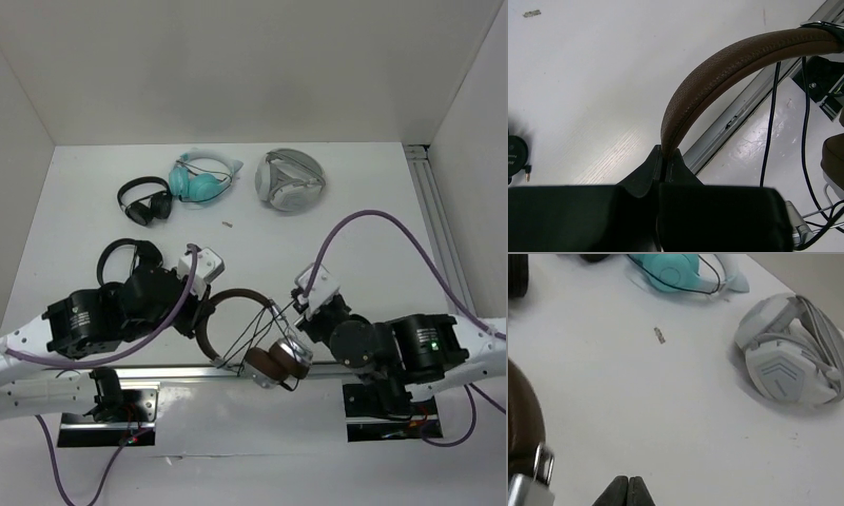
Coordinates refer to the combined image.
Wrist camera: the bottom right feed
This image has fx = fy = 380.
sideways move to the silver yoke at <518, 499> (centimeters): 4.7 left
